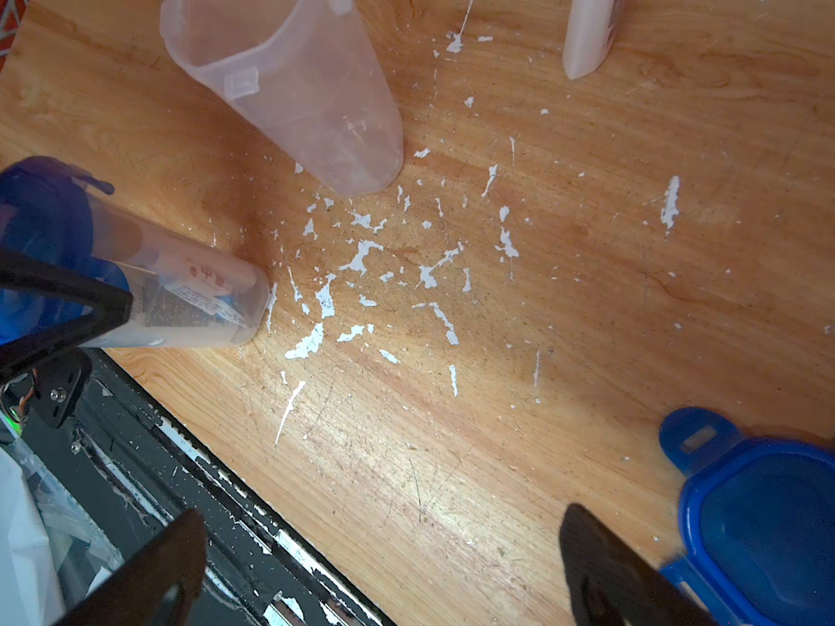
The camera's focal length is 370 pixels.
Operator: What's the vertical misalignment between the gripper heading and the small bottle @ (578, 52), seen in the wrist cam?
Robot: up by 12.2 cm
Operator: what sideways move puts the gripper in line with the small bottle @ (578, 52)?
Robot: right by 11.1 cm
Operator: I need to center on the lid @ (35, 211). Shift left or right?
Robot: left
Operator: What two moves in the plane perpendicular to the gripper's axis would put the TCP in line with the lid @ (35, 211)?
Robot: left by 15.3 cm / up by 5.5 cm
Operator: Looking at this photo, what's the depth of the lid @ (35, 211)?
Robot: approximately 15.9 cm
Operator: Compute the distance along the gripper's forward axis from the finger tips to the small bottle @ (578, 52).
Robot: approximately 19.3 cm
